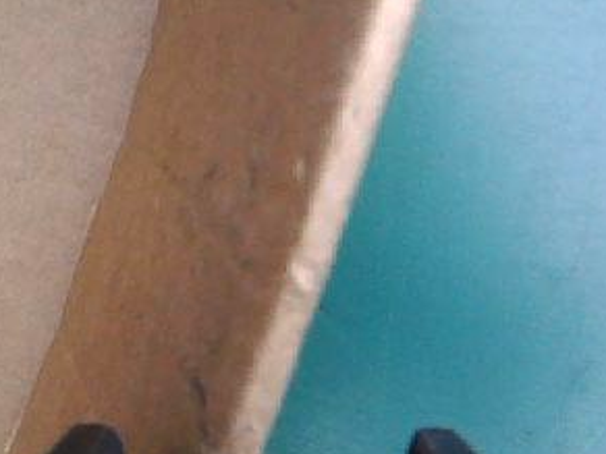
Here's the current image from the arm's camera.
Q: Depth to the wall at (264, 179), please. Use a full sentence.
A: The wall at (264, 179) is at a depth of 111 mm.
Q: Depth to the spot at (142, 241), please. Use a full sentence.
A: The spot at (142, 241) is at a depth of 155 mm.
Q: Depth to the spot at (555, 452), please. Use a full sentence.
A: The spot at (555, 452) is at a depth of 198 mm.
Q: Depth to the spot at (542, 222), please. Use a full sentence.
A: The spot at (542, 222) is at a depth of 194 mm.
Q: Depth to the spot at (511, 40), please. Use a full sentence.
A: The spot at (511, 40) is at a depth of 192 mm.
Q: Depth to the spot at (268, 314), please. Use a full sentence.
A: The spot at (268, 314) is at a depth of 100 mm.
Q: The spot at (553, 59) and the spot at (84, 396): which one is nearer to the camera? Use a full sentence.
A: Of the spot at (553, 59) and the spot at (84, 396), the shallower in depth is the spot at (84, 396).
